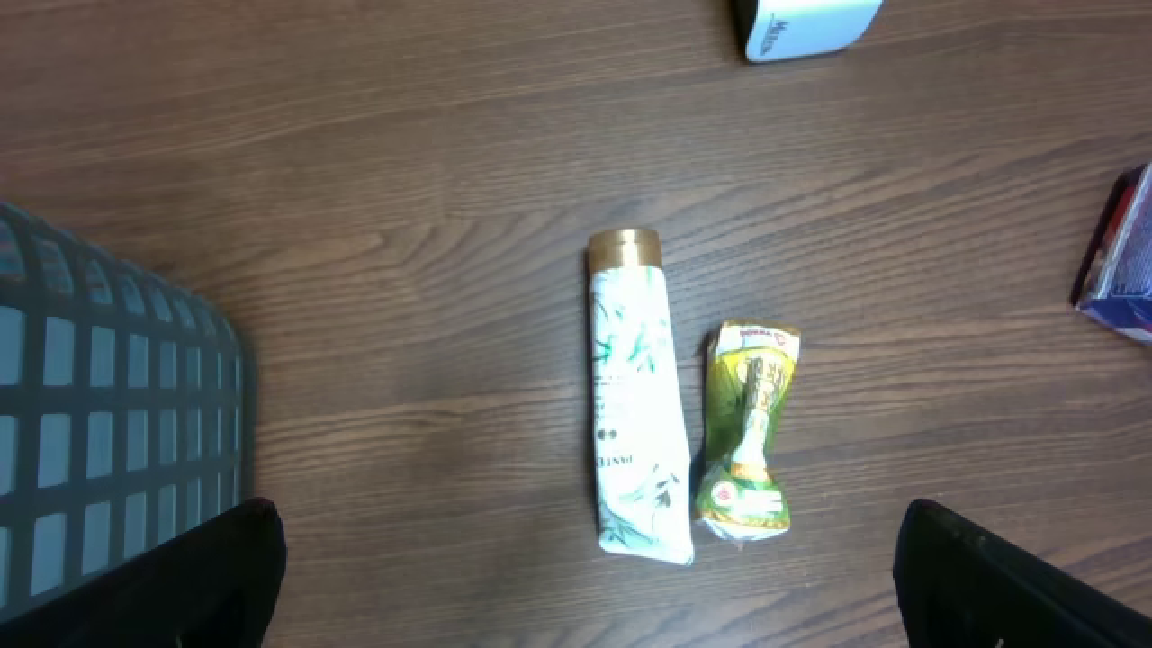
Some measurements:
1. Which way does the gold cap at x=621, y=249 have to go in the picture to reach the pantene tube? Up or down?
Down.
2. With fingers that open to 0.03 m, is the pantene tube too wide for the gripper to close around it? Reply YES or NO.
YES.
